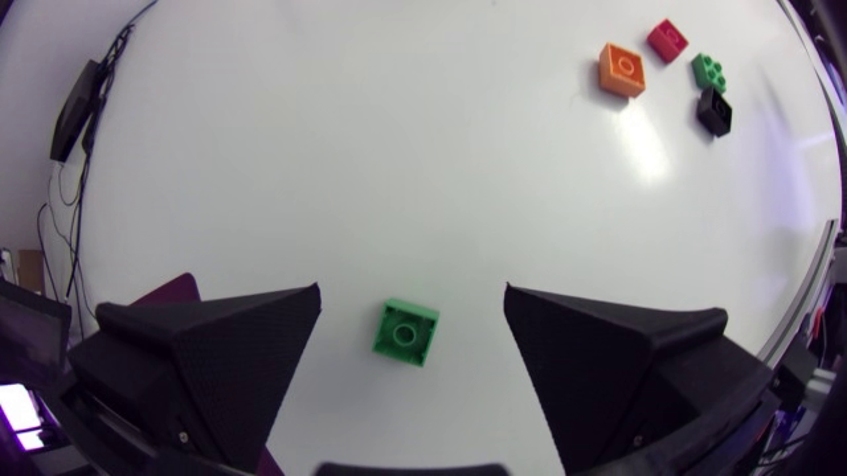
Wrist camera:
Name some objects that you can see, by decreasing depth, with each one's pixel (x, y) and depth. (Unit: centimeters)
- green toy block: [405, 333]; 17.5 cm
- orange toy block: [621, 70]; 15.7 cm

